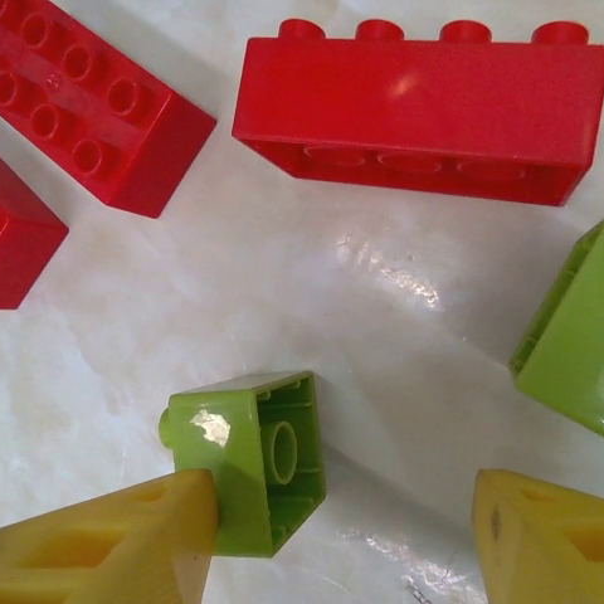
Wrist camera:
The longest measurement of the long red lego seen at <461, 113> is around 6.3 centimetres.
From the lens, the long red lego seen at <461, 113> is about 8.2 centimetres away.
